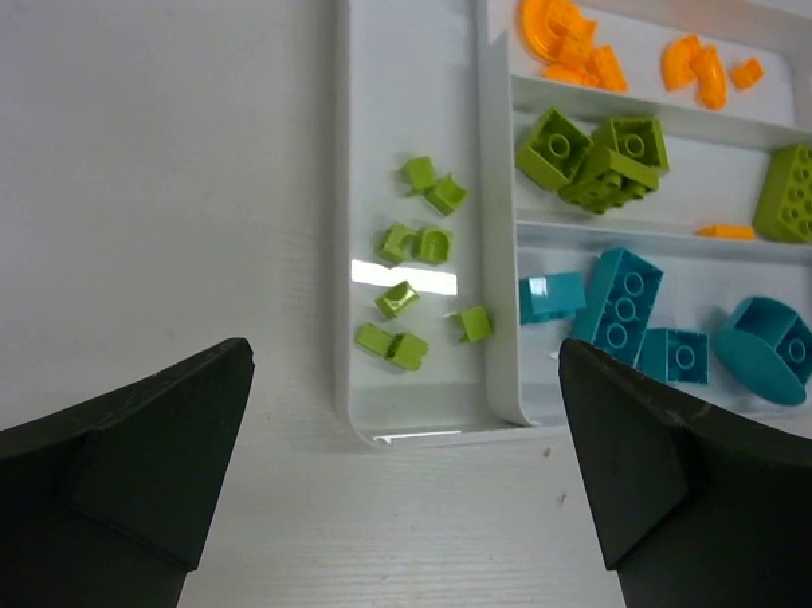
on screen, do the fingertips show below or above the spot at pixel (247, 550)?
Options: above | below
above
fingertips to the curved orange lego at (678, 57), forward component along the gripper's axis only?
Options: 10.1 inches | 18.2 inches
10.1 inches
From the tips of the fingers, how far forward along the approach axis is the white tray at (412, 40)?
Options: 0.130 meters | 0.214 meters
0.214 meters
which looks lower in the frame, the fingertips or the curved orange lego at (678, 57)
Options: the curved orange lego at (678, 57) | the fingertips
the fingertips
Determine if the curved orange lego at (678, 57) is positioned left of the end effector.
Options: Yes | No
No
